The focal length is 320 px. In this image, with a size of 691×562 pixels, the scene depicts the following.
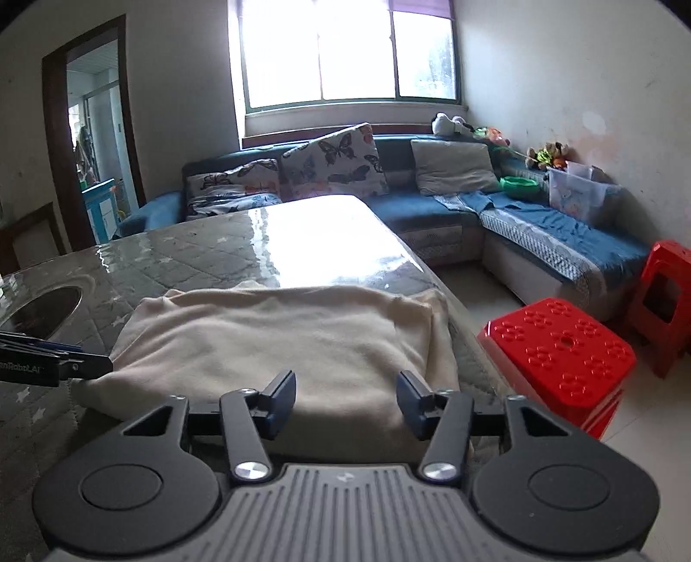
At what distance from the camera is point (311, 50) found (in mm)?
2210

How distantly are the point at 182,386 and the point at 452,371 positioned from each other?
0.565ft

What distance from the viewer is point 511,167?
199.0 cm

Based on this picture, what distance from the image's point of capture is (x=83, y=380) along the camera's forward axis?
168 mm

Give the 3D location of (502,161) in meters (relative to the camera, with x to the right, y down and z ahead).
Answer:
(1.174, -1.041, 2.069)

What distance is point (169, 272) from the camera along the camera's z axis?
1.298 feet

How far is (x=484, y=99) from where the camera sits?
226.9cm

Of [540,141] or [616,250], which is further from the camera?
[540,141]

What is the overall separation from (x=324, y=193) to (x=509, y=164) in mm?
1400

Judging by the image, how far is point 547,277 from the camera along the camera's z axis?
1177 millimetres

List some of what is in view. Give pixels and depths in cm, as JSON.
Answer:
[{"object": "blue corner sofa", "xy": [432, 216], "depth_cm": 158.8}]

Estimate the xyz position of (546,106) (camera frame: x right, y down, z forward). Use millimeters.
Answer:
(1395, -1351, 1613)

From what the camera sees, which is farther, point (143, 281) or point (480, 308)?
point (480, 308)

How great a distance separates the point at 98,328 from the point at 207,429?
1.050 ft

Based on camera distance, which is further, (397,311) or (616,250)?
(616,250)

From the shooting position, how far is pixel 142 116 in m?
1.62

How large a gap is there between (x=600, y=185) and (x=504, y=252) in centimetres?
68.8

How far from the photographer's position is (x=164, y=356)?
0.665ft
